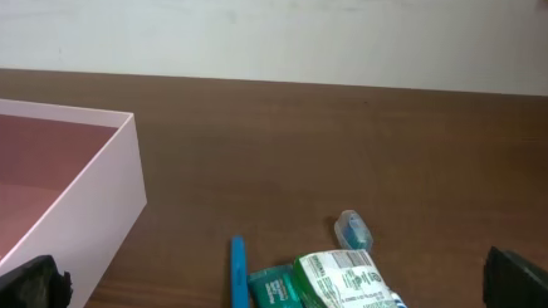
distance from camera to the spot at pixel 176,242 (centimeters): 33.5
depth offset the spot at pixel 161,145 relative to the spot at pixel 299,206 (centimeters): 7.6
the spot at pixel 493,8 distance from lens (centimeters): 54.6
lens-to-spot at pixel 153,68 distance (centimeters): 61.6
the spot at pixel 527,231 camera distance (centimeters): 36.7
